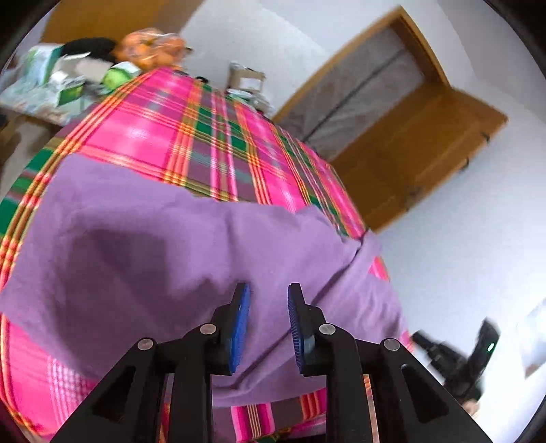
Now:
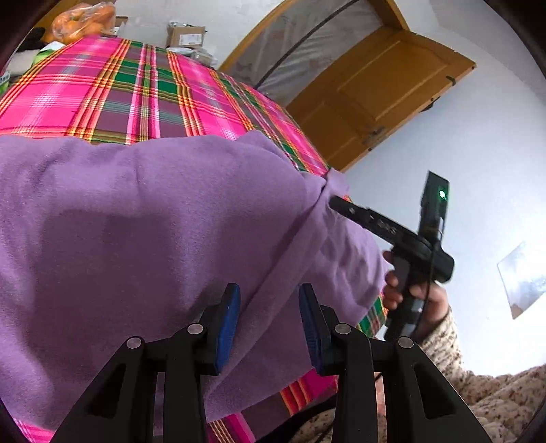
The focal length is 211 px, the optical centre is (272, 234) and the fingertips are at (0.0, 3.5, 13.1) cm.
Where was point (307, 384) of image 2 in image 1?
[320, 398]
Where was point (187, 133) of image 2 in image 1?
[256, 192]
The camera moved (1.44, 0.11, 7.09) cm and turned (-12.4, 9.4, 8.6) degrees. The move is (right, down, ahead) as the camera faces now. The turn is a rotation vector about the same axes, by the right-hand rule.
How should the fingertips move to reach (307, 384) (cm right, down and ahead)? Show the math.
Same point in image 1: (320, 398)
Lens distortion: too large to triangulate
Depth ≈ 14.6 cm
Right of the camera ≈ 3.0 cm
Down from the camera ≈ 12.9 cm
From the fingertips = (right, down, depth) - fingertips = (3.0, 12.9, 14.6) - (0.0, 3.5, 13.1) = (3.0, 9.4, 1.5) cm
Is that point where the fingertips would close? no
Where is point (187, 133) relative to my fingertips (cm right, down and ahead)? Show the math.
Same point in image 1: (256, 192)
Lens distortion: too large to triangulate
Depth ≈ 21.9 cm
Right of the camera ≈ -10.3 cm
Down from the camera ≈ -12.3 cm
From the fingertips = (right, down, depth) - fingertips = (-10.3, -12.3, 21.9) - (0.0, 3.5, 13.1) = (-10.3, -15.8, 8.8) cm
Is that point where the fingertips would close? no
